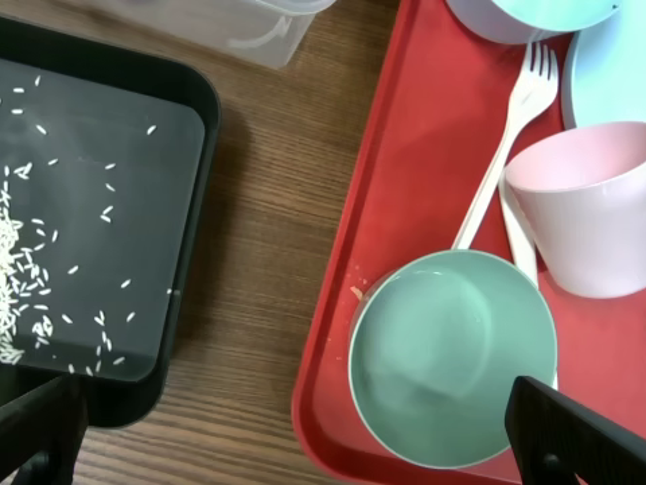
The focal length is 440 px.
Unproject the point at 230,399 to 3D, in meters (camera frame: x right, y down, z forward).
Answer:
(-0.056, 0.096, 0.263)

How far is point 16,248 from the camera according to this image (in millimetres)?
233

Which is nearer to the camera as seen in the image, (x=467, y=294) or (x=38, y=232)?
(x=38, y=232)

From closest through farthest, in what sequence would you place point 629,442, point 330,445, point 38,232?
point 629,442, point 38,232, point 330,445

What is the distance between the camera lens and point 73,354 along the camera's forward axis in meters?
0.241

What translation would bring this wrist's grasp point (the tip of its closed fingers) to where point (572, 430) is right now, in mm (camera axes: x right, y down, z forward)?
(48, -2, -20)

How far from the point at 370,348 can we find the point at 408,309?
34mm

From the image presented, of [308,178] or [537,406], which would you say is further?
[308,178]

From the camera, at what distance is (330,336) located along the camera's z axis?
272 mm

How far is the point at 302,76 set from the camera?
267 millimetres

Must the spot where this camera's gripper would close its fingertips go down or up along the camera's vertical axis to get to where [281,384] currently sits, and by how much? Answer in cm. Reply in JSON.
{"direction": "down", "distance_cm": 5.4}

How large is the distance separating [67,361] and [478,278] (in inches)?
9.59

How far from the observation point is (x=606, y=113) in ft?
0.991

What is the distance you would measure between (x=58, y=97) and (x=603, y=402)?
40.2 cm

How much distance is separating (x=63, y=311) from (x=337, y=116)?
7.79 inches

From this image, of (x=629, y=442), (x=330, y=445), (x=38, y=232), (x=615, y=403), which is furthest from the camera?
(x=615, y=403)

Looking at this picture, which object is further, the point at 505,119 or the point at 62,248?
the point at 505,119

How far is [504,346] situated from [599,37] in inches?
8.49

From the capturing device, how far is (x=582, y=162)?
0.260 metres

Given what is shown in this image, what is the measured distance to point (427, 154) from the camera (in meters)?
0.282

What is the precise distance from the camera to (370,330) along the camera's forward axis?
0.273 metres

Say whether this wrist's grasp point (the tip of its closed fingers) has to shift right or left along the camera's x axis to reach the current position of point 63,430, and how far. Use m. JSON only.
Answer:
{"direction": "left", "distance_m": 0.046}

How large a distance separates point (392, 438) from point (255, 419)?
3.27 inches

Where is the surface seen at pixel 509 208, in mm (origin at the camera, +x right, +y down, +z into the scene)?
(120, -22, 287)

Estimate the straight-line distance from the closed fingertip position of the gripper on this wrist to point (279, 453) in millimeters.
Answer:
201

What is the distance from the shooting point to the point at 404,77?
278mm

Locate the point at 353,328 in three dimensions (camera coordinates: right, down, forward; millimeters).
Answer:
(16, 47, 242)
